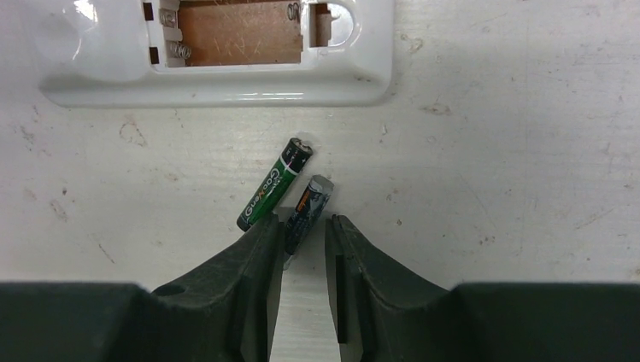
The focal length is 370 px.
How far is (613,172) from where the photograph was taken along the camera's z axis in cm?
12.9

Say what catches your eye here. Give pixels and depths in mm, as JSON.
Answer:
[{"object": "remote control", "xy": [208, 86], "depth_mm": 124}]

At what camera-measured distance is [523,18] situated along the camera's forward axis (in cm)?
11.9

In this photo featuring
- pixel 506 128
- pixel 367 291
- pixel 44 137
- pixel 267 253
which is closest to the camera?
pixel 367 291

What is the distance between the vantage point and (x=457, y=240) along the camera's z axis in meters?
0.15

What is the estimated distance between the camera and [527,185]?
5.32 inches

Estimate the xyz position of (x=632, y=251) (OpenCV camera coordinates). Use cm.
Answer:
(11.4, 2.6, 13.6)

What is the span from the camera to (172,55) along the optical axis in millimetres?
123

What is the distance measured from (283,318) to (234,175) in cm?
7.1

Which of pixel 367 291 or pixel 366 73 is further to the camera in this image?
pixel 366 73

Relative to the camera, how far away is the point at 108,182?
0.16 meters

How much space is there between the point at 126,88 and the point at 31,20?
0.04 m

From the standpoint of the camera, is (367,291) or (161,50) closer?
(367,291)

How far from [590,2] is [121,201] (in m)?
0.19

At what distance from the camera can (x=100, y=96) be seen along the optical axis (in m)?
0.13

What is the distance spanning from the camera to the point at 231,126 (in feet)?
0.48

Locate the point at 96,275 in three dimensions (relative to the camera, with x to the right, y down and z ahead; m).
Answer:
(-0.111, 0.047, 0.181)

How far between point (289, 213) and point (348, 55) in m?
0.07
